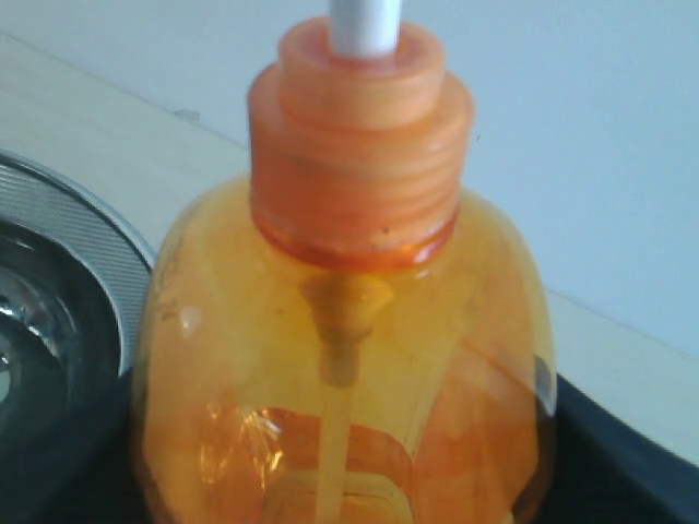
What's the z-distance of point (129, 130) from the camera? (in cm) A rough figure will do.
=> 41 cm
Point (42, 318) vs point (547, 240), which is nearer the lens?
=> Point (42, 318)
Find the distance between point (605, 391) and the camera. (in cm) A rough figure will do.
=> 42 cm
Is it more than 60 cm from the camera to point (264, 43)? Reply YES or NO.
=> NO
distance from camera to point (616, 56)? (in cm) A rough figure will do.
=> 34 cm
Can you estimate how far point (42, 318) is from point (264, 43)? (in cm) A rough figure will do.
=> 25 cm
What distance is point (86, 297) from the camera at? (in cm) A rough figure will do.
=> 23 cm
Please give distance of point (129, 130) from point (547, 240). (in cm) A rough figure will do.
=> 34 cm
